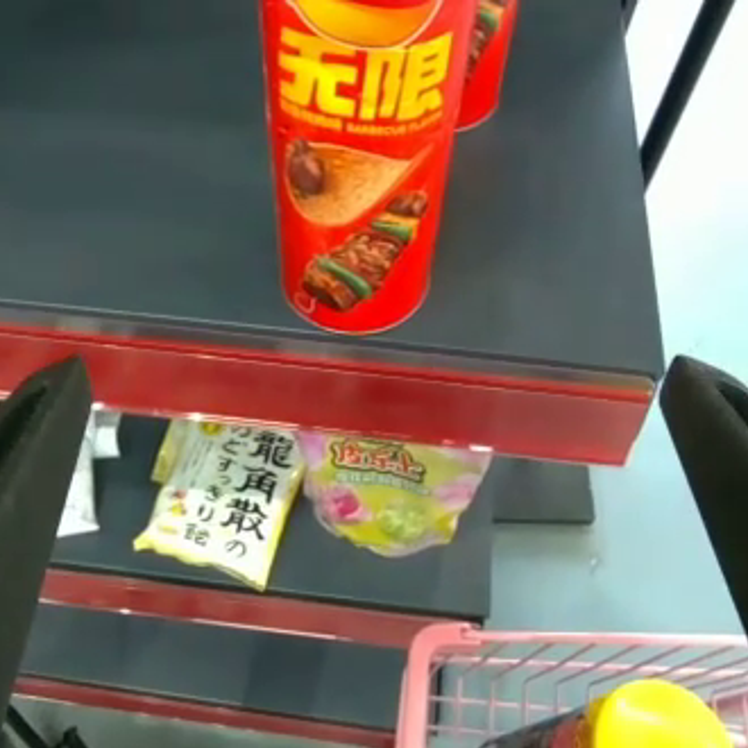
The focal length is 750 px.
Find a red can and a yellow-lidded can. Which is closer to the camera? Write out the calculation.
Red can: pixel (366, 57), depth: about 19.4 cm
Yellow-lidded can: pixel (642, 744), depth: about 34.4 cm
Depths: 19.4 < 34.4
Closer to the camera: red can
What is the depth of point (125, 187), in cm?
37.0
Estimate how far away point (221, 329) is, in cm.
32.1
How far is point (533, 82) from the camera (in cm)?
39.0
